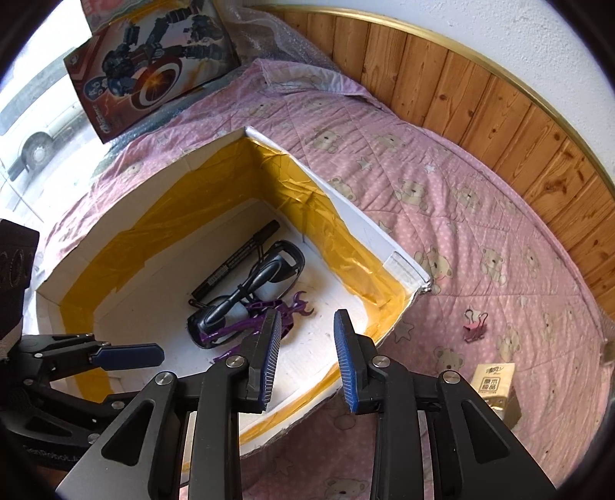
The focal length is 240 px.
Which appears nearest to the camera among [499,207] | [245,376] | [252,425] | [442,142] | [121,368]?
[245,376]

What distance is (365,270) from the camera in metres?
0.21

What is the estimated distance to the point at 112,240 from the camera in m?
0.19

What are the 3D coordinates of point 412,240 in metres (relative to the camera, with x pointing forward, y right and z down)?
(0.295, 0.145, -0.020)

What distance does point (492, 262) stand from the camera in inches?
11.17

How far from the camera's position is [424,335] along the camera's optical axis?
0.780 feet

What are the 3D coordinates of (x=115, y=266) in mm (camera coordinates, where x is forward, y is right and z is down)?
(210, -219, 13)

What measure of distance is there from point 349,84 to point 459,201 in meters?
0.36

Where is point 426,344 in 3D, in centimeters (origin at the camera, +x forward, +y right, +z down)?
(23.3, 14.1, 10.3)

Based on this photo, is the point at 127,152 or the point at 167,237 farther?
the point at 127,152

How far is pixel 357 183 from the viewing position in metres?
0.34

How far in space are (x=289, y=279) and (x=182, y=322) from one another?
0.14 meters

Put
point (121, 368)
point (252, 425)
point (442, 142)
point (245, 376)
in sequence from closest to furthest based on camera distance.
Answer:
point (245, 376) → point (121, 368) → point (252, 425) → point (442, 142)

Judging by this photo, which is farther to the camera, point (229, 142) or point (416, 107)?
point (416, 107)

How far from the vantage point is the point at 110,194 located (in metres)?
0.33

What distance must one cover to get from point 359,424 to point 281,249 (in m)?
0.21

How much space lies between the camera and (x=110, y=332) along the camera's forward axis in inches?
8.85

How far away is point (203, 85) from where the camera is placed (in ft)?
1.58

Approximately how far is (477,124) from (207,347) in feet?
1.91

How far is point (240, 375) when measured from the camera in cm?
7.4

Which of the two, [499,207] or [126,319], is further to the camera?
[499,207]

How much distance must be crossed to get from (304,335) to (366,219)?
0.14 m

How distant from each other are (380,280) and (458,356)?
16.2 cm
